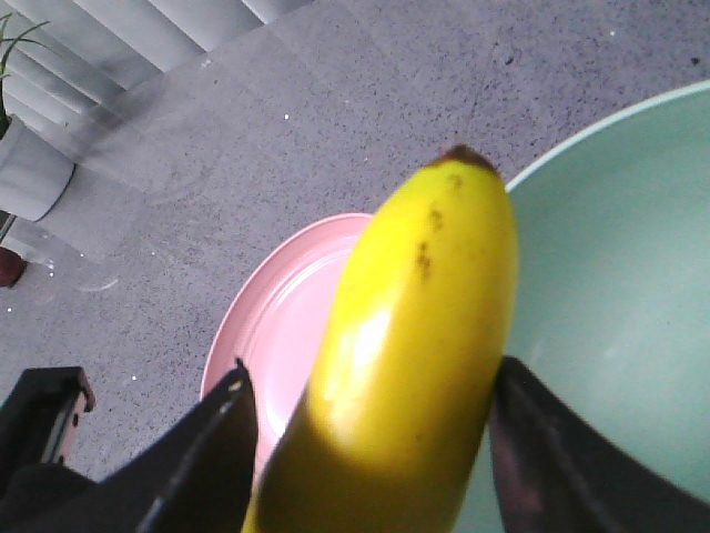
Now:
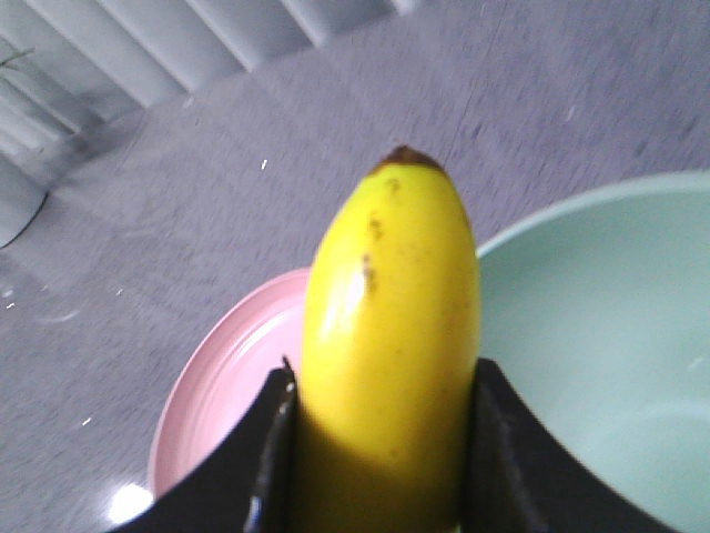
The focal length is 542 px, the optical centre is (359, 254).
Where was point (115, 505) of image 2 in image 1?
hidden
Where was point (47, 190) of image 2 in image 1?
[74, 162]
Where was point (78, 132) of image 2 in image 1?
[100, 103]
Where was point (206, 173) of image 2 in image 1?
[230, 132]
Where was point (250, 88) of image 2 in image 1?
[267, 42]
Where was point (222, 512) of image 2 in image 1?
on the gripper
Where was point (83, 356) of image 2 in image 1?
[125, 317]
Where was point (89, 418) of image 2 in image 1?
[136, 373]
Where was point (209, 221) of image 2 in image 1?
[236, 178]
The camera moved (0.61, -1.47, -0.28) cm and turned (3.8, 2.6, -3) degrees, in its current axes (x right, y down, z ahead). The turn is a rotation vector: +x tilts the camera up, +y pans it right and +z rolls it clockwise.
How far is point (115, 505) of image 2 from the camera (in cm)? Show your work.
Same point in image 1: hidden, so can't triangulate
Depth ≈ 42.1 cm
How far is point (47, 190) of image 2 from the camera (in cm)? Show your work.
Same point in image 1: (74, 162)
Lens distortion: small
With the camera's turn undone = (74, 162) rotated by (-3.8, -2.6, 3) degrees = (49, 181)
Parallax in y = 181 - 190 = -9 px, too small to triangulate
Depth ≈ 110.5 cm
